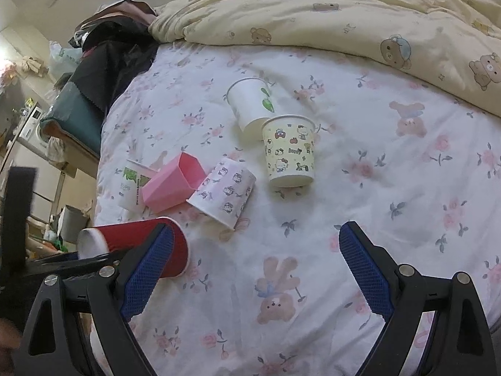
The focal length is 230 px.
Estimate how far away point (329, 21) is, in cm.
31.5
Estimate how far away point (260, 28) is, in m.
0.413
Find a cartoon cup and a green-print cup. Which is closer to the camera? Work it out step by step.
Cartoon cup: at (288, 135), depth ≈ 24.9 cm
Green-print cup: at (250, 100), depth ≈ 31.6 cm
Compare the depths: 24.9 < 31.6
Closer to the camera: cartoon cup
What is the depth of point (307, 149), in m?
0.250
